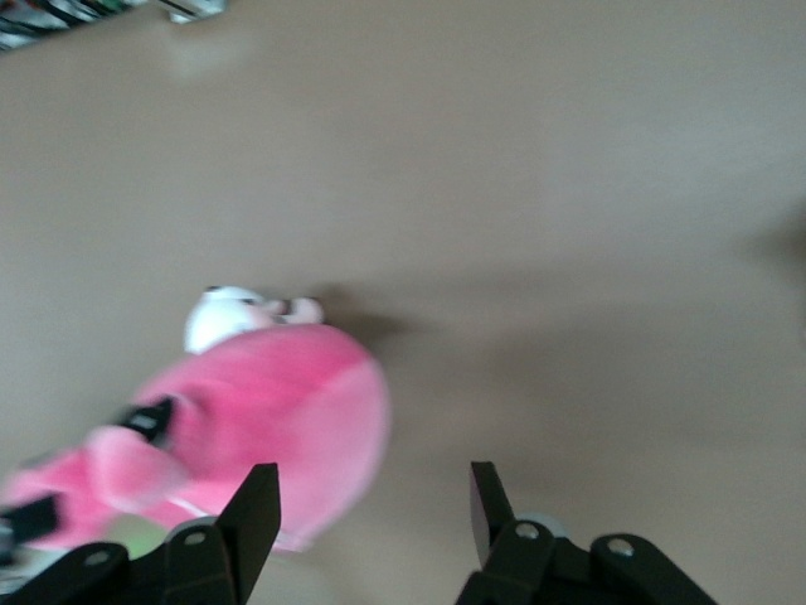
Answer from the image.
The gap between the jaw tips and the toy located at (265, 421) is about 115 millimetres.
